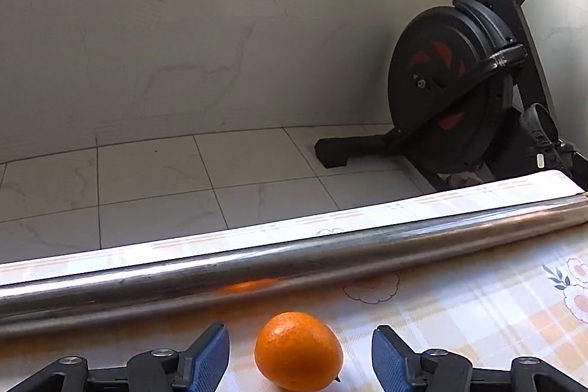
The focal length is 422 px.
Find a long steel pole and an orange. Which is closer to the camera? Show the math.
Long steel pole: at (250, 273), depth ≈ 21.1 cm
Orange: at (298, 352), depth ≈ 17.0 cm
Compare the depths: 17.0 < 21.1
Closer to the camera: orange
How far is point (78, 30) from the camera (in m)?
0.879
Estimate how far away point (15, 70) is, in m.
0.869
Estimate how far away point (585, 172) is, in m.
0.696
